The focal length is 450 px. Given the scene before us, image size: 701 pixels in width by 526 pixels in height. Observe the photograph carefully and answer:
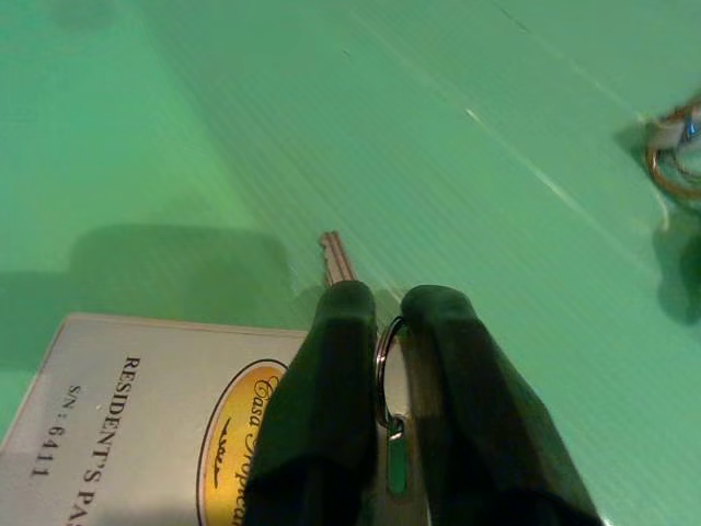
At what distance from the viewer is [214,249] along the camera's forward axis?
4.62 inches

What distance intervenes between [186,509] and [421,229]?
86 millimetres

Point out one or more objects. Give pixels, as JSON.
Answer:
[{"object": "key ring", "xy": [380, 363]}]

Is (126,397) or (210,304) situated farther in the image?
(210,304)

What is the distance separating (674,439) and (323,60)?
0.15 m

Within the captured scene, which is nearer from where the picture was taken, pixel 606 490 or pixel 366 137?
pixel 606 490

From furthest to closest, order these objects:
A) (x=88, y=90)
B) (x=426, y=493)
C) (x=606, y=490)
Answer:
(x=88, y=90)
(x=606, y=490)
(x=426, y=493)

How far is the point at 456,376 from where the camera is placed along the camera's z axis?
0.07 metres

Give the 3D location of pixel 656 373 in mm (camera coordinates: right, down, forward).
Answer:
(80, 29, 116)

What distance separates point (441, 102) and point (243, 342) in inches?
3.91

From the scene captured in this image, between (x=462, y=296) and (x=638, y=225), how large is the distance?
0.232ft

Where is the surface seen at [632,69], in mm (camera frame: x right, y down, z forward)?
(98, -69, 156)

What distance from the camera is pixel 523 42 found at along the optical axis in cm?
15.9

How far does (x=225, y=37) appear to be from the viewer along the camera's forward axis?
0.475 ft

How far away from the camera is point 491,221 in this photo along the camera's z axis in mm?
129

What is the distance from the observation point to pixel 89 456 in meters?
0.08

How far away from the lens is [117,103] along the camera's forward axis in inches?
5.10

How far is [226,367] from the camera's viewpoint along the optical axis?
3.70 inches
